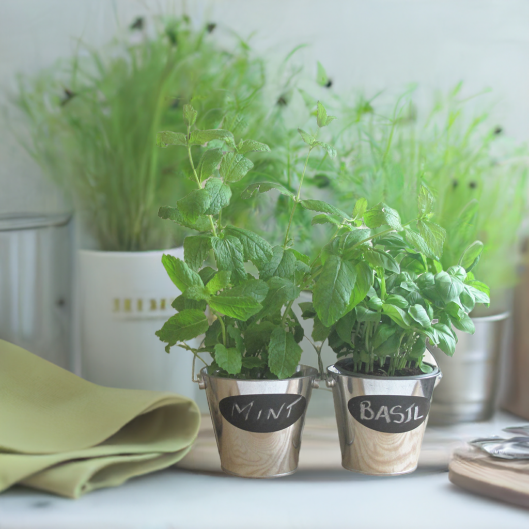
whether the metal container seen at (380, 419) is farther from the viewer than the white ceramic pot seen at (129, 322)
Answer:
no
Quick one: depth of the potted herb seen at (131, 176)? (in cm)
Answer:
around 85 centimeters
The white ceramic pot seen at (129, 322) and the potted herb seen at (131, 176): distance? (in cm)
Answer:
around 14 centimeters
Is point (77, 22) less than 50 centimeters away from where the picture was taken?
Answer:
no
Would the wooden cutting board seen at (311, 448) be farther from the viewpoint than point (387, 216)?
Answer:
yes
